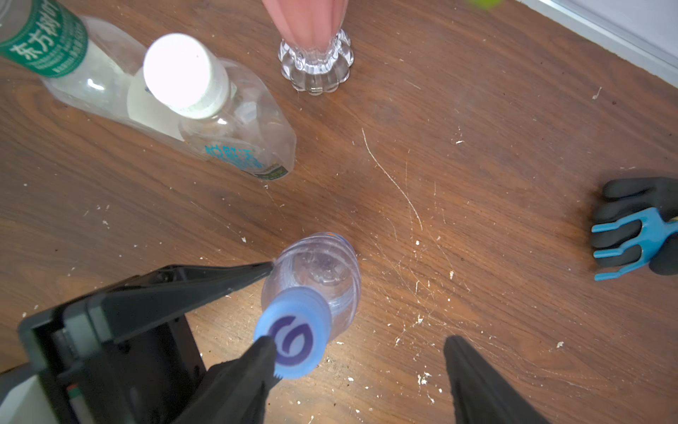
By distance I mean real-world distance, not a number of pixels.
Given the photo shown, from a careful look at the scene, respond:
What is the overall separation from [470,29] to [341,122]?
22.5 cm

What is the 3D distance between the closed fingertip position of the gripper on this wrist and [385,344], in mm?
237

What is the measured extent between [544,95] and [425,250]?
272mm

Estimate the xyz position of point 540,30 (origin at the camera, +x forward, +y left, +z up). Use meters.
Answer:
(0.340, -0.272, 0.247)

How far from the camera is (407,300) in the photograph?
0.31 m

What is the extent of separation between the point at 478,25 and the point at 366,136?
222mm

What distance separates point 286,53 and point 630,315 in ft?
1.88

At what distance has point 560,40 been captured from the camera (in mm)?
341

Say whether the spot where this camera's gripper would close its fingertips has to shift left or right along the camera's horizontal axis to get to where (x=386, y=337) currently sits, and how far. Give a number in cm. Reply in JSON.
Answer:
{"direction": "right", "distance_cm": 4.6}

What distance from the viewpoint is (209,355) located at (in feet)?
0.94

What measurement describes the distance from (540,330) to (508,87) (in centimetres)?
31.7

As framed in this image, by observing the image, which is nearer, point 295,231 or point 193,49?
point 193,49

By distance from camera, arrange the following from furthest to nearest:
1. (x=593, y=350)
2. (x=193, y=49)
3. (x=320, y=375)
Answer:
(x=593, y=350) > (x=320, y=375) > (x=193, y=49)

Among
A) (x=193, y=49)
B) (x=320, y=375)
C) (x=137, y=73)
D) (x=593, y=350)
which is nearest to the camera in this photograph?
(x=193, y=49)

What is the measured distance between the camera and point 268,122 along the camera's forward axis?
200 mm

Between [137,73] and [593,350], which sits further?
[593,350]

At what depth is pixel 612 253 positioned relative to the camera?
0.30 metres

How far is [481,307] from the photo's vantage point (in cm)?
31.6

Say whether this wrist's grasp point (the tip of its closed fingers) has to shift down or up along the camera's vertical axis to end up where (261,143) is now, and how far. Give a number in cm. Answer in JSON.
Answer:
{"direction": "up", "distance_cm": 10.5}

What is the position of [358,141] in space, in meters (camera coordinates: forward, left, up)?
(0.314, -0.011, 0.090)

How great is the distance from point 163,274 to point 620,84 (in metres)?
0.59

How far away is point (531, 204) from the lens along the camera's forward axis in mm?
328

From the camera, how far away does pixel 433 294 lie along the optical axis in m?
0.31

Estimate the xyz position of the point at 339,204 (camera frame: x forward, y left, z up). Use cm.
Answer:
(30.8, 1.4, 1.1)

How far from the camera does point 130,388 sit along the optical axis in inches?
4.45

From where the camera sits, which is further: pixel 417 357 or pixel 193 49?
pixel 417 357

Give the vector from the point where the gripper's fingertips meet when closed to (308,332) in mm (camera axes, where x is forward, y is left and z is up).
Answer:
(12, 20, 1)
